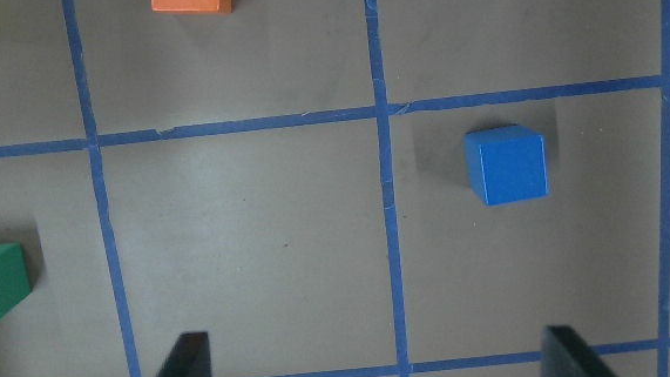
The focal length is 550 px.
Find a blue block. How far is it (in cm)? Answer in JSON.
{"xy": [506, 156], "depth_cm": 41.2}
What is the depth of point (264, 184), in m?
0.468
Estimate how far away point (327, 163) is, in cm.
46.4
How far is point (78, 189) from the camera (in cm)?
46.9
